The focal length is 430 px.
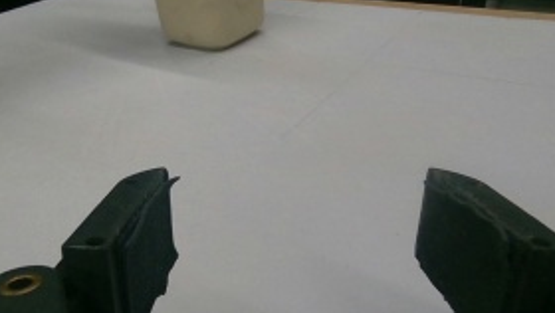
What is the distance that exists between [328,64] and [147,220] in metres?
0.289

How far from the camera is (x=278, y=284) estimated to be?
16.6cm

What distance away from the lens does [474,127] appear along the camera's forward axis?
256 mm

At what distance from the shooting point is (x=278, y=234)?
190 millimetres

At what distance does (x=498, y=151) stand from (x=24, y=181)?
0.260 meters

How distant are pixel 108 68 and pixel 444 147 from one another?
0.282m

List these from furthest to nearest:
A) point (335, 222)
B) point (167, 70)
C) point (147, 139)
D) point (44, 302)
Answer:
1. point (167, 70)
2. point (147, 139)
3. point (335, 222)
4. point (44, 302)

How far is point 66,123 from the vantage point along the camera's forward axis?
0.291 m

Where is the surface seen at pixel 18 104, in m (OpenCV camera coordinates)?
(-0.197, -0.040, 0.323)

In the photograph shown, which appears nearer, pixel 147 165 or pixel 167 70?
pixel 147 165

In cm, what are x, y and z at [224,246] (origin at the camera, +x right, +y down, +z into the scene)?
(-2.3, 3.9, 18.5)

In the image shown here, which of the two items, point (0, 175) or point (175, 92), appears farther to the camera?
point (175, 92)

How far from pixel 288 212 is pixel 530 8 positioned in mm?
1560

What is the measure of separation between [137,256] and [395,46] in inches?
13.42

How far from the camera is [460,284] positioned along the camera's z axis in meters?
0.084

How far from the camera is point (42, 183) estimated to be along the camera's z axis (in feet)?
0.766

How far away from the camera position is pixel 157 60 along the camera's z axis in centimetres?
38.1

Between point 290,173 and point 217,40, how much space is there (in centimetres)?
19.7

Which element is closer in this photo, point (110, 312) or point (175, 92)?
point (110, 312)

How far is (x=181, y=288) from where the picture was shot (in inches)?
6.55

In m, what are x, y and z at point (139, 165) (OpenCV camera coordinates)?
(-0.078, 0.005, 0.242)

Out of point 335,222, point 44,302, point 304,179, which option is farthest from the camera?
point 304,179

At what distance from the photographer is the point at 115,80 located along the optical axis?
350 mm
